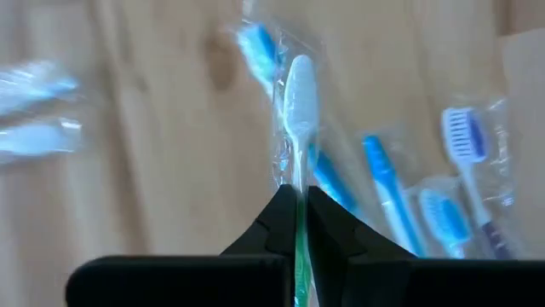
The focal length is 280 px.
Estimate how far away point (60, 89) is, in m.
0.163
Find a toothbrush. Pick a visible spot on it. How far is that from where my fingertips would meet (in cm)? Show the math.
Where the fingertips would meet: pixel (299, 204), depth ≈ 11.0 cm
Toothbrush: pixel (462, 130), depth ≈ 14.5 cm
Forward = object depth - fingertip depth = 14.5 - 11.0 = 3.5 cm
Right of the fingertips ≈ 9.0 cm
Down from the fingertips ≈ -3.2 cm
Distance = sqrt(forward^2 + right^2 + down^2) = sqrt(3.5^2 + 9.0^2 + (-3.2)^2) = 10.2 cm
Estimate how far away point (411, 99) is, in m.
0.155
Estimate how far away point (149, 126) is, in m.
0.162
